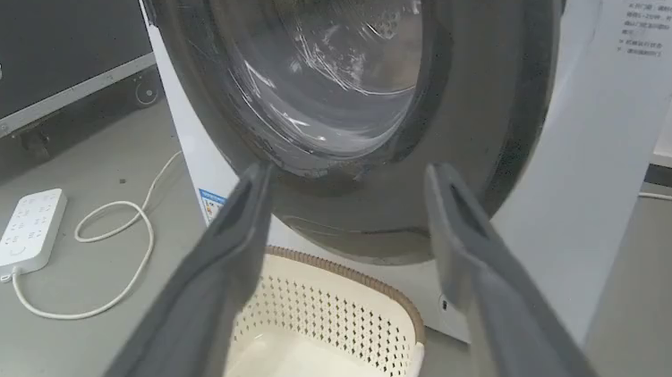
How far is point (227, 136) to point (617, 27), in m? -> 0.431 metres.
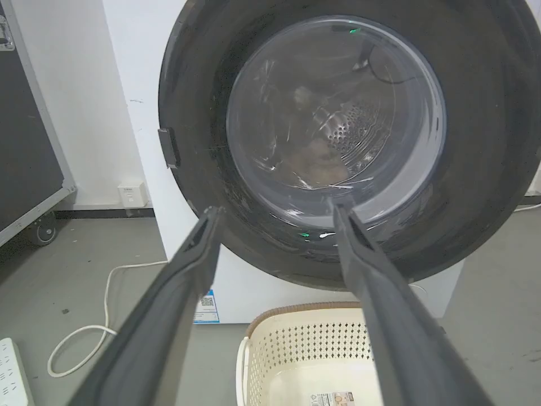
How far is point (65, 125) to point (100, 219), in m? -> 0.413 metres.
